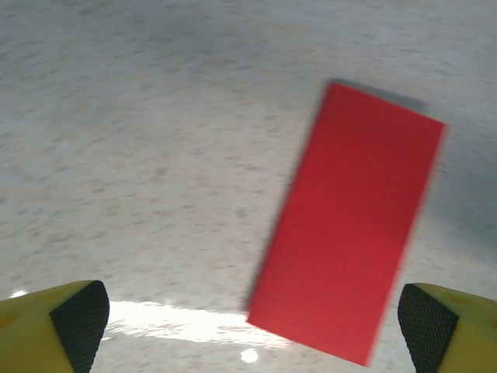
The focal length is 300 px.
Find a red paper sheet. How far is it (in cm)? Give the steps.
Pixel: (323, 287)
Endpoints: (304, 344), (389, 103)
Size in the image = √((389 − 304)² + (344 − 103)²) = 256 px
True size ≈ 19.3 cm
Distance = focal length × true size ÷ size in the image = 300 × 19.3 ÷ 256 = 22.6 cm
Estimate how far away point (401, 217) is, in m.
0.23
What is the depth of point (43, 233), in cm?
18.7
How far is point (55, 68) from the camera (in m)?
0.18
